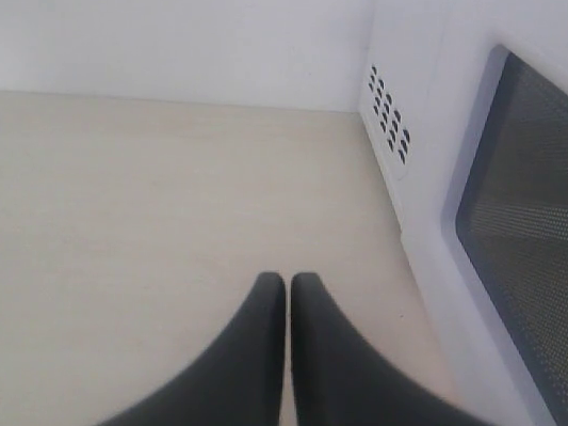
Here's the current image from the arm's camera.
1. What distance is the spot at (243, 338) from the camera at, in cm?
Roughly 8.4 cm from the viewpoint.
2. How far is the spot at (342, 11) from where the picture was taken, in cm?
I'd say 61.5 cm.
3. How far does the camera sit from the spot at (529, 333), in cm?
Roughly 26.0 cm.
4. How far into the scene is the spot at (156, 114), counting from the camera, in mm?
The depth is 650 mm.
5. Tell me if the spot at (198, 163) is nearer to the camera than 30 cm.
nope
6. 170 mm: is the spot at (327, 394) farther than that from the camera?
nope
